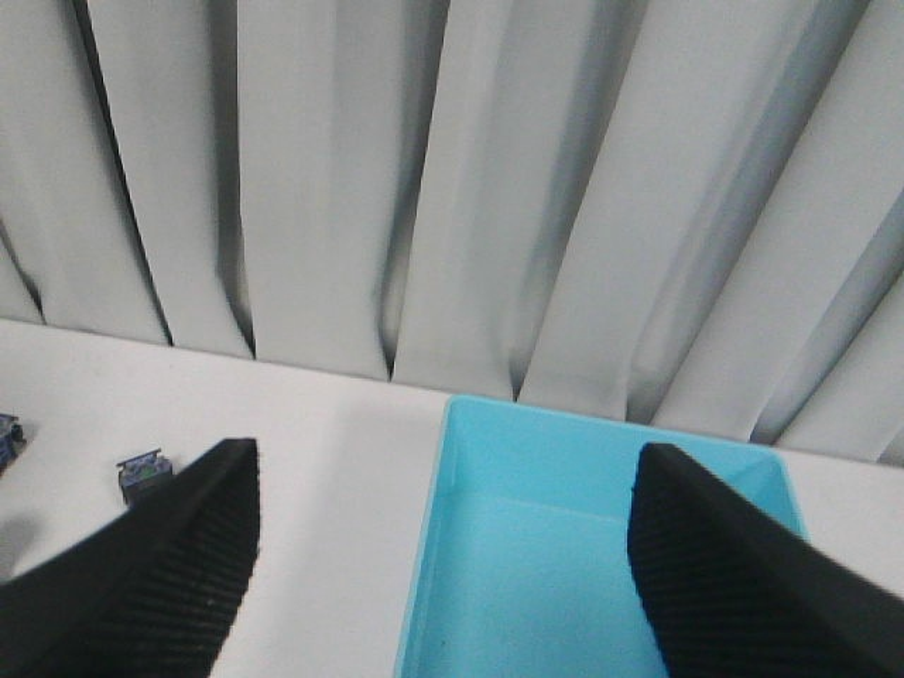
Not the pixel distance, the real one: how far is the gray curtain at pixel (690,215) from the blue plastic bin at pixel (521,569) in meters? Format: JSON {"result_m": 0.276}
